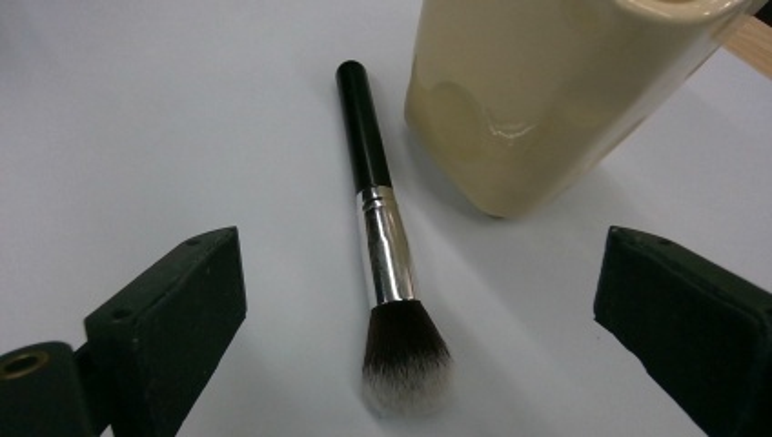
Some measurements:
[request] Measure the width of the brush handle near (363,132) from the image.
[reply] 1.4 centimetres.
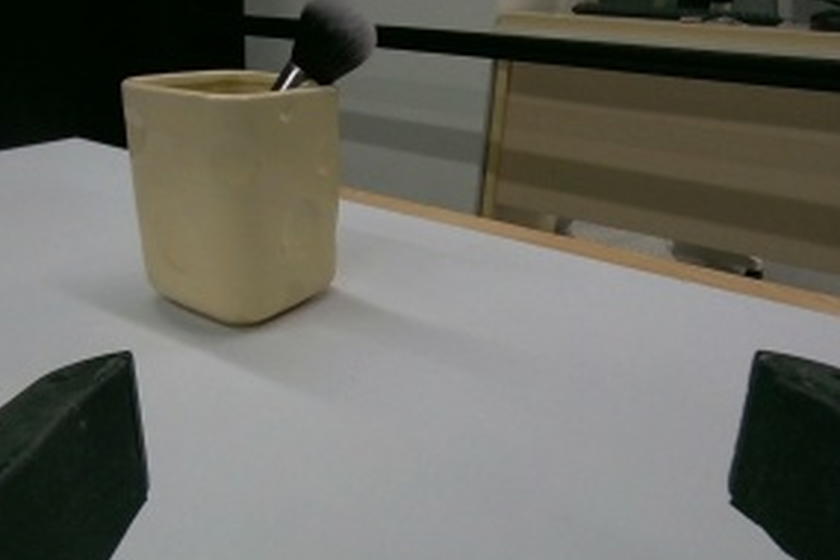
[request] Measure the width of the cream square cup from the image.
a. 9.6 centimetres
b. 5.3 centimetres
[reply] a
